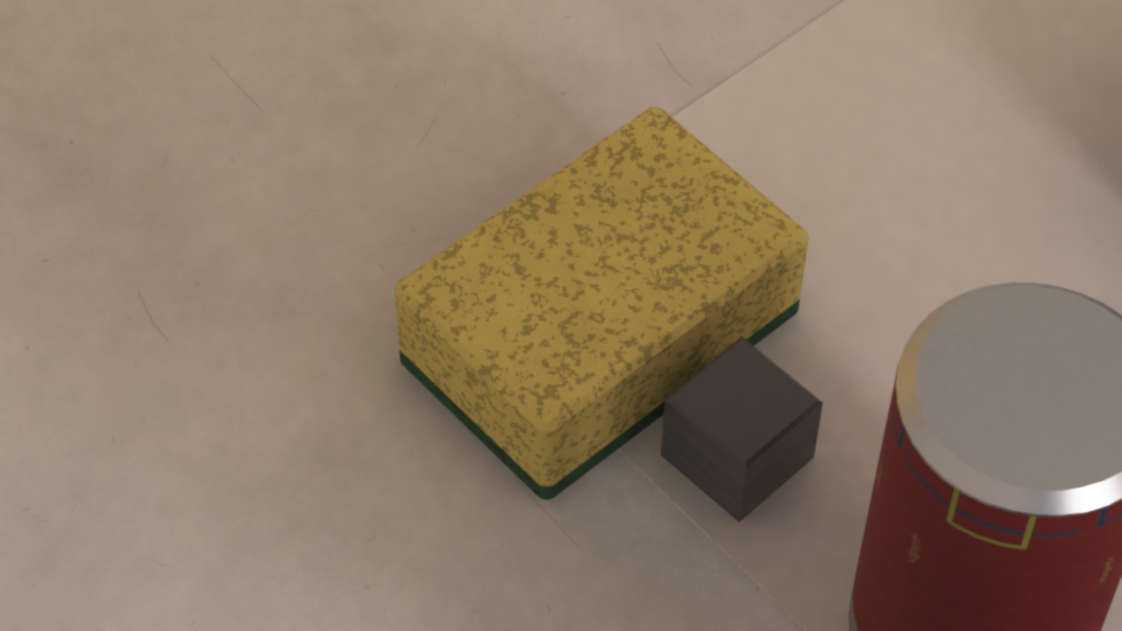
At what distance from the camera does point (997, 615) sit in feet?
2.045

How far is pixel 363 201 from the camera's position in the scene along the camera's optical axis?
785 mm

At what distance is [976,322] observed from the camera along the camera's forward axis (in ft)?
2.001

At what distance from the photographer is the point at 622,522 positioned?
71.9 centimetres

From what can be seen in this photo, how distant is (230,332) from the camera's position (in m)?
0.756

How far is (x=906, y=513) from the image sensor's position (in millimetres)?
615

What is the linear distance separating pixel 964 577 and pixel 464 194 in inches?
9.33

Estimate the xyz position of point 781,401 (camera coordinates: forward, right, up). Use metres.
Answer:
(0.705, 0.061, -0.024)

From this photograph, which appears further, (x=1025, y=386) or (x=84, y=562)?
(x=84, y=562)

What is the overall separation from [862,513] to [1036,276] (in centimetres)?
10.2

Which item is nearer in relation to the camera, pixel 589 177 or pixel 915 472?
pixel 915 472

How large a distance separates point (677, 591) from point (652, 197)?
115 millimetres

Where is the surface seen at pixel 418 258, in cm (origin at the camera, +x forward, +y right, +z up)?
(77.2, -4.3, 1.7)

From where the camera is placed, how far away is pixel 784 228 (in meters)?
0.731

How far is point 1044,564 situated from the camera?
0.602 meters

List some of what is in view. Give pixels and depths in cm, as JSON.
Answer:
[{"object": "block", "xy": [740, 428], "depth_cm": 70.0}]

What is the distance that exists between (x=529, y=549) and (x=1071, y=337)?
0.179 meters
